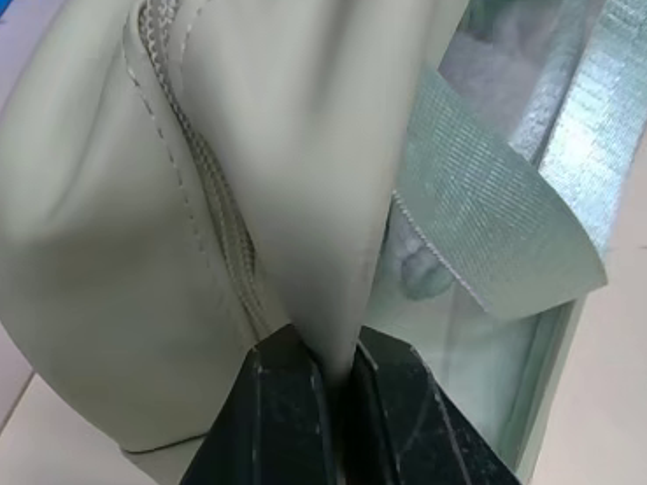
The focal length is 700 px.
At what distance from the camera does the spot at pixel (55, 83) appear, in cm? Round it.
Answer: 10 cm
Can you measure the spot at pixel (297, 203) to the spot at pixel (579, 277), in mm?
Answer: 85 mm
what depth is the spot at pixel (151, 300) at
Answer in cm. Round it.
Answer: 10 cm
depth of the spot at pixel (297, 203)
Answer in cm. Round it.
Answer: 8 cm
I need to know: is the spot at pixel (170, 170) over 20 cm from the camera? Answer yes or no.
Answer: no
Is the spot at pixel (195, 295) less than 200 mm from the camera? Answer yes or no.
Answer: yes
